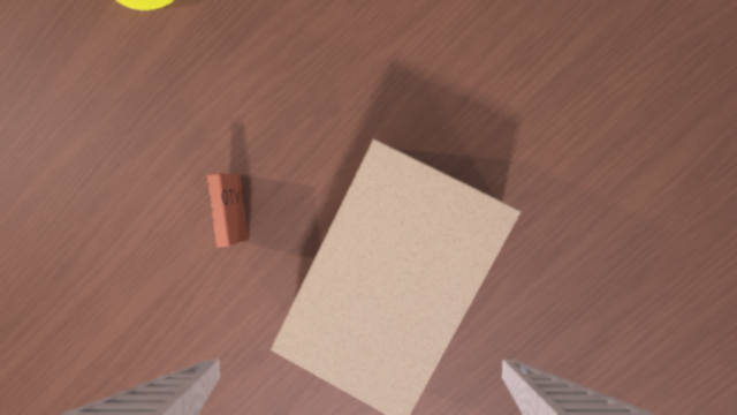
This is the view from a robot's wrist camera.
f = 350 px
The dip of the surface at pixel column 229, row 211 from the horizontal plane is 88°.
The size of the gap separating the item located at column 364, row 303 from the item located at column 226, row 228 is 2.3 in.
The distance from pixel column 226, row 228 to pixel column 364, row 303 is 4.2 in.
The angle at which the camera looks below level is 83°.
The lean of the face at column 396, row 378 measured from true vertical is 90°.
